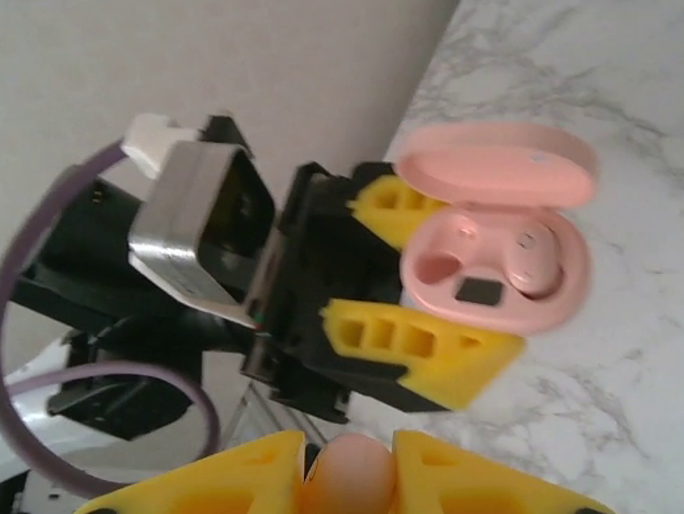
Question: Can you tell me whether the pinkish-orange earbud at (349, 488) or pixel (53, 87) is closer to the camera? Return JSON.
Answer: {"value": "pinkish-orange earbud at (349, 488)"}

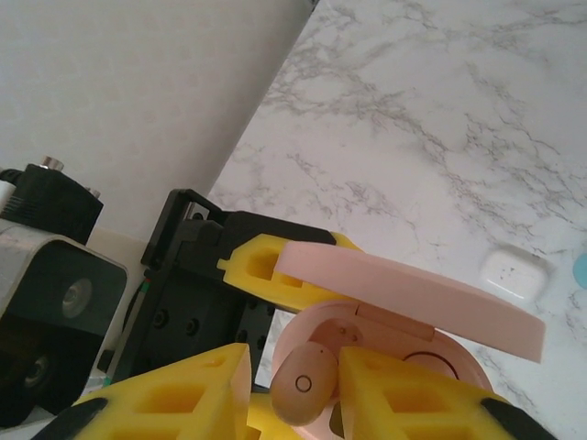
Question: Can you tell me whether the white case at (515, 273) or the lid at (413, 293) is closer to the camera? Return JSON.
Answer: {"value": "lid"}

